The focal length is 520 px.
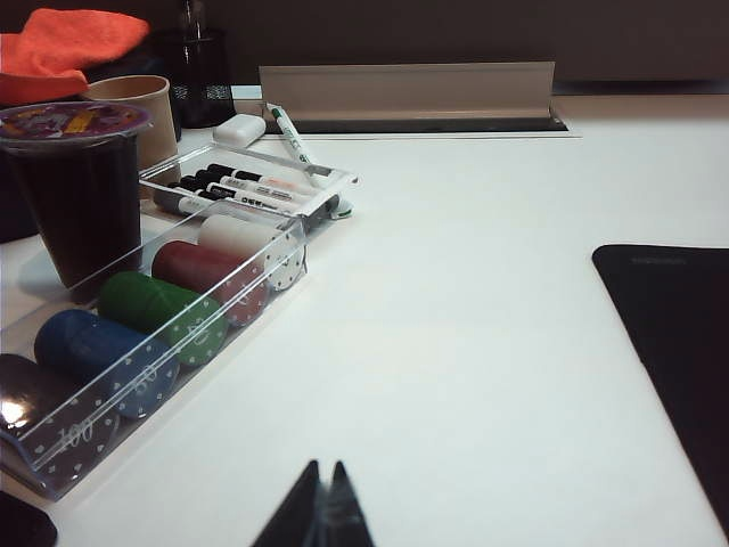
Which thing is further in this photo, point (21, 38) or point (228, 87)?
point (228, 87)

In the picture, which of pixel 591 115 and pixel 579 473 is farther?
pixel 591 115

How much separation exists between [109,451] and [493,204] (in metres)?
0.34

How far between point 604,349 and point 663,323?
44mm

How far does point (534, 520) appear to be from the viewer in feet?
0.72

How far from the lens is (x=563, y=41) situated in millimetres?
646

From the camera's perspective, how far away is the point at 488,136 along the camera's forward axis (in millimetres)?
586

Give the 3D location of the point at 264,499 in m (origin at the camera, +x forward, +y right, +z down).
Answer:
(0.228, -0.048, 0.099)

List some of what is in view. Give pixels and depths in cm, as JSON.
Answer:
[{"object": "table", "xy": [456, 343], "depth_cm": 30.8}, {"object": "dark cup", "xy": [80, 188], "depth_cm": 29.5}]

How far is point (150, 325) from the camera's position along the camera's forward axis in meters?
0.28

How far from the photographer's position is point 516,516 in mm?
220

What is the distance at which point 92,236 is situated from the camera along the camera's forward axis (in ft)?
1.03

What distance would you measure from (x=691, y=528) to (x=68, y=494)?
0.27m

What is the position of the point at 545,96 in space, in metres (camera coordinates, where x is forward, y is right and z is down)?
(0.649, 0.213, -0.223)

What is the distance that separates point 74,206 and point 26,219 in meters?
0.15

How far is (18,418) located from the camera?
0.23m

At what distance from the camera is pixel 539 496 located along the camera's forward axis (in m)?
0.23
